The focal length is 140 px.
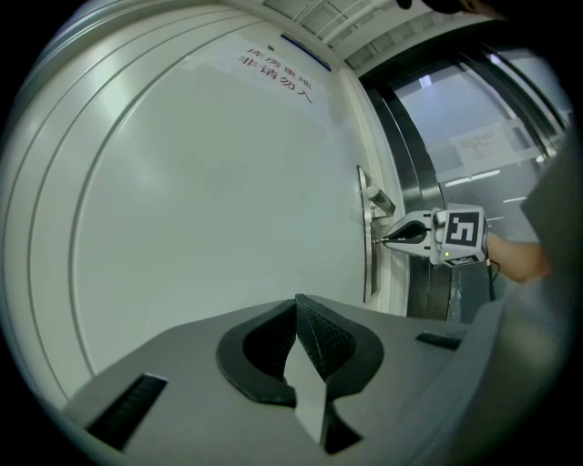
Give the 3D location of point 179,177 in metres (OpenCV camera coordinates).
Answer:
(-0.107, -0.051, 0.102)

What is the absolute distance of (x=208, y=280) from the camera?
109 mm

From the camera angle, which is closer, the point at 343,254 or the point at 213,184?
the point at 213,184

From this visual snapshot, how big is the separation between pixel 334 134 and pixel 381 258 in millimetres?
330

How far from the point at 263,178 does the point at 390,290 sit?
38.1 cm

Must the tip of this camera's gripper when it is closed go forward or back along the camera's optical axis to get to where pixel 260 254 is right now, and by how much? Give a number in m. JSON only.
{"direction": "forward", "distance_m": 0.033}

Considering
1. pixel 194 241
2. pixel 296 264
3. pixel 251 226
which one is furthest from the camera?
pixel 296 264

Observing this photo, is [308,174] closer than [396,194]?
Yes

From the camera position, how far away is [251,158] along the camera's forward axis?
150 mm

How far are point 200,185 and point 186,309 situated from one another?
116 mm

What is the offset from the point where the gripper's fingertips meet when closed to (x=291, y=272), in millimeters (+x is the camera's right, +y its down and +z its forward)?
(-10, -2, 54)

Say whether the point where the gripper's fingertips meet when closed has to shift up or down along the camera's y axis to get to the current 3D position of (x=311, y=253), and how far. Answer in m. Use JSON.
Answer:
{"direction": "up", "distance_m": 0.022}

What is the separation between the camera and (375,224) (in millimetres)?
313

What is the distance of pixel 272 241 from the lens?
0.506ft

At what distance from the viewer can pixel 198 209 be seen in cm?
11.1

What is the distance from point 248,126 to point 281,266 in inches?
7.32

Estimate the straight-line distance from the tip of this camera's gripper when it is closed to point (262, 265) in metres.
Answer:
0.056

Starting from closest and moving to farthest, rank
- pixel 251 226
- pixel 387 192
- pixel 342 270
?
pixel 251 226
pixel 342 270
pixel 387 192

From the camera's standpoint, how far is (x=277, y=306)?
9.2cm

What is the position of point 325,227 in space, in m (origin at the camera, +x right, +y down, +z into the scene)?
(0.050, -0.007, 0.212)

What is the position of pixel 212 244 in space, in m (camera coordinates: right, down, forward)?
(-0.075, 0.012, 0.116)

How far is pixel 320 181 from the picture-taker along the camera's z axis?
0.721 feet

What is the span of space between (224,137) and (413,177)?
2.733 feet

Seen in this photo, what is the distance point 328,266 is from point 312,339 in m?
0.132

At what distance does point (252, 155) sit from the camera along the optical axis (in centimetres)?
15.1

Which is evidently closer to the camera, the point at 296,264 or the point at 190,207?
the point at 190,207

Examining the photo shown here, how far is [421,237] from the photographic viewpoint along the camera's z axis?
0.717 ft
